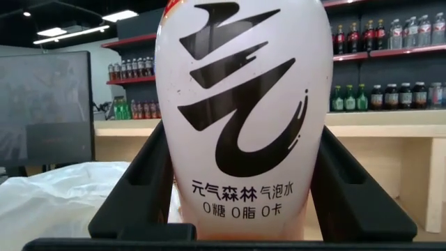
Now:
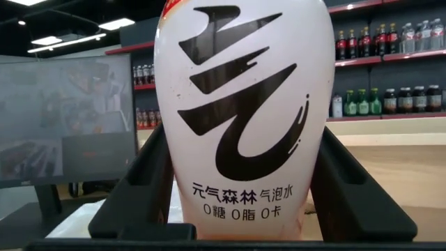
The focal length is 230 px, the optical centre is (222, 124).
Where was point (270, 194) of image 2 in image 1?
moved
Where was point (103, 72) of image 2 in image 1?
[63, 67]
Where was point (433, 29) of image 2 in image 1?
[421, 26]
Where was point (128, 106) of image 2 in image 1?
[85, 98]
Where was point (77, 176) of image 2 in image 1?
[41, 159]
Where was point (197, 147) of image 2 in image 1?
moved
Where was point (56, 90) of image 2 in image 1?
[21, 84]
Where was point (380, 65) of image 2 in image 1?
[368, 61]
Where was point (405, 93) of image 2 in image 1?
[391, 90]
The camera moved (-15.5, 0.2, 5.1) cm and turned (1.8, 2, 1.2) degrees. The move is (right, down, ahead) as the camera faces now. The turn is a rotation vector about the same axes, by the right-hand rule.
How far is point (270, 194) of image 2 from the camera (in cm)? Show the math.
Match in image 1: it moved, so can't triangulate
Depth ≈ 8.1 cm
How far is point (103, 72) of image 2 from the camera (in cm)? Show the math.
Match in image 1: (63, 67)
Lens distortion: small
Corrected for the turn = (63, 67) rotated by (-1.8, -2, -1.2) degrees = (51, 77)
Disparity in x = 51 − 103 = -52 px
Pixels from centre = 51 − 222 = -171 px
Depth = (focal length × move right − pixels from centre × move ahead) / disparity = (230 × (-15.5) − (-171) × 5.1) / (-52) = (-3565 − (-872.1)) / (-52) = -2692.9 / (-52) = 51.8 cm
